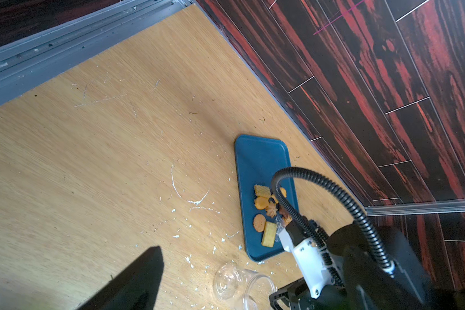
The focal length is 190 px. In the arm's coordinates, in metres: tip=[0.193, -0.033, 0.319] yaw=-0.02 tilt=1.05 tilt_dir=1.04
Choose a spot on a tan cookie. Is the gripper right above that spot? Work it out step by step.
Tan cookie: at (258, 223)
Where the gripper would land: (127, 239)
Offset right in the picture ≈ 0.286 m
Offset up in the picture ≈ 0.030 m
Picture right, in the arm's axes = (cos(yaw), sin(yaw)) = (cos(-0.02), sin(-0.02)) = (1.000, -0.020)
Picture up, in the arm's axes = (-sin(yaw), cos(yaw)) = (0.020, 1.000)
Move = offset right × picture right + offset up × picture up = 0.286 × (1.000, -0.020) + 0.030 × (0.020, 1.000) = (0.287, 0.024) m
Goal = tip + move = (0.193, -0.033) + (0.287, 0.024) = (0.480, -0.009) m
Length of the move = √(0.287² + 0.024²) = 0.288 m
Lined up (within 0.02 m)? 0.288 ≥ 0.02, so no
